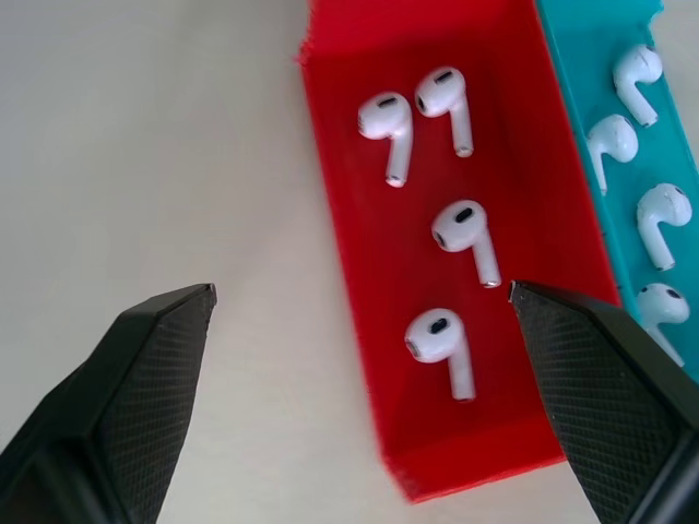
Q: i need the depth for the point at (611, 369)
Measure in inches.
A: Approximately 2.6in
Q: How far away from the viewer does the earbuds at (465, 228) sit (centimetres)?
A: Approximately 17.2cm
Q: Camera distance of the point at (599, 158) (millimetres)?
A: Approximately 192mm
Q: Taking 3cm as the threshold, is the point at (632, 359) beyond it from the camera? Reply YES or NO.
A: YES
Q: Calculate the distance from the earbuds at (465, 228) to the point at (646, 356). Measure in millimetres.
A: Approximately 111mm
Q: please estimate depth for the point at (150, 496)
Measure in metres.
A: Approximately 0.068m
